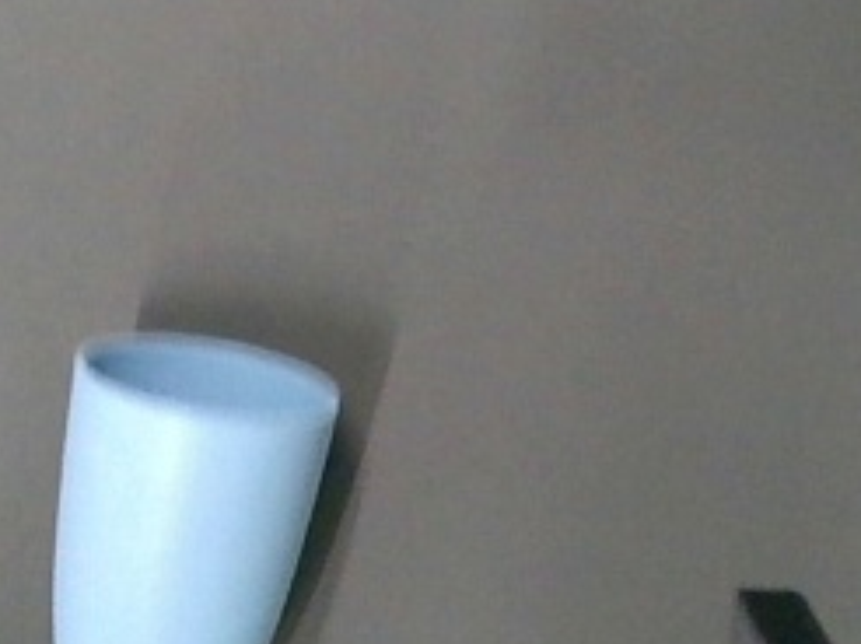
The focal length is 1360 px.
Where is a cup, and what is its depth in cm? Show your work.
Pixel: (180, 537)
Endpoints: (57, 530), (303, 563)
Span in pixels = √((303 - 57)² + (563 - 530)²) = 248 px
Actual span ≈ 7.3 cm
Distance from the camera = focal length · actual span / span in pixels = 1360 · 7.3 / 248 = 40.0 cm
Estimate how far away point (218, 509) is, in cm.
37.7
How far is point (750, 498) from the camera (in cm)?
45.0
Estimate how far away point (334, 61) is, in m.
0.441
